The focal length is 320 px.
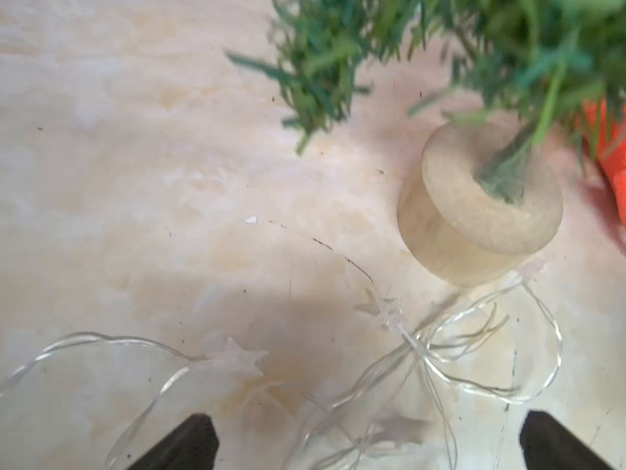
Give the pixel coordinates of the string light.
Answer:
(421, 347)

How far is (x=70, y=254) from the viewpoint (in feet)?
0.670

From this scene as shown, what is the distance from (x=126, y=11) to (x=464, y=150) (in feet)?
0.950

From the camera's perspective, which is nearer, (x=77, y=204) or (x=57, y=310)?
(x=57, y=310)

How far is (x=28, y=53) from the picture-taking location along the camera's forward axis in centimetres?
26.8

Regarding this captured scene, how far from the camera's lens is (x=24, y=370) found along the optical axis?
17.7 centimetres

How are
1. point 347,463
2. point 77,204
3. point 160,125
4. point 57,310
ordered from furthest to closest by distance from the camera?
point 160,125 → point 77,204 → point 57,310 → point 347,463

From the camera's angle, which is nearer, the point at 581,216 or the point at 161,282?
the point at 161,282

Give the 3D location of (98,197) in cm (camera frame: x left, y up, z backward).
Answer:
(12.6, 2.1, -22.1)

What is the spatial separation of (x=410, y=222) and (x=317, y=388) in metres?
0.109

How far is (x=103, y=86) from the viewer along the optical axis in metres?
0.261

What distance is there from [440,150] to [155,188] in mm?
180

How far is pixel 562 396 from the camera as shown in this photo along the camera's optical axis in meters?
0.177

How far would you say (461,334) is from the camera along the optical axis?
7.58 inches

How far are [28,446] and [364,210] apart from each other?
0.202m

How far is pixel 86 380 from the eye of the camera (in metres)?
0.176

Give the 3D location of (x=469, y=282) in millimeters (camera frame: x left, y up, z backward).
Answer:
(-103, -29, -198)

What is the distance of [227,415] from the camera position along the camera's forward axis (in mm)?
170
